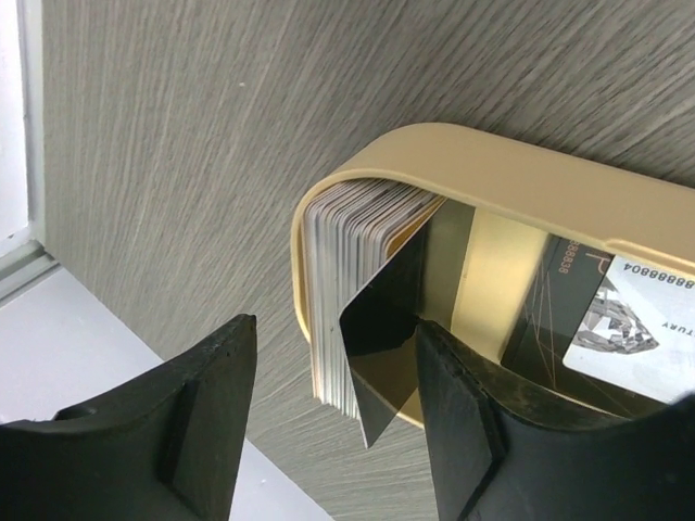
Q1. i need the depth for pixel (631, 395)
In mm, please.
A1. approx. 164 millimetres

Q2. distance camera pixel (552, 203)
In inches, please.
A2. approx. 4.1 inches

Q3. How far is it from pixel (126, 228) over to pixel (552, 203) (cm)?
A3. approx. 26.7 centimetres

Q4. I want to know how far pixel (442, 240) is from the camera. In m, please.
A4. approx. 0.139 metres

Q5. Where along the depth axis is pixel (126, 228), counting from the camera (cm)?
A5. approx. 29.6 centimetres

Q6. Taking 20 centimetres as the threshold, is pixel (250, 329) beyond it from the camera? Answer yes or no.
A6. no

